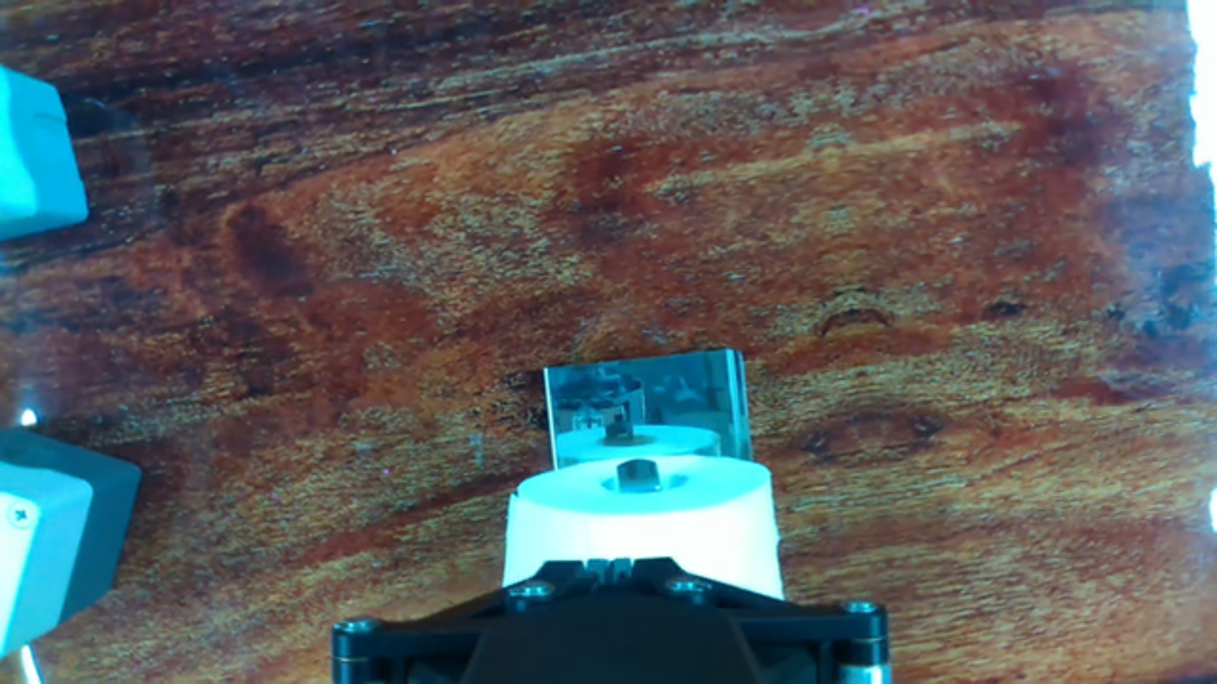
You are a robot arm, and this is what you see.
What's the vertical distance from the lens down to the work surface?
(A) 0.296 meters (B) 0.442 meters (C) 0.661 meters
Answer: B
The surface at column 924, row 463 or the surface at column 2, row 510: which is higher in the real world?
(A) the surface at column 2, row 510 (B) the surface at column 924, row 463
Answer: A
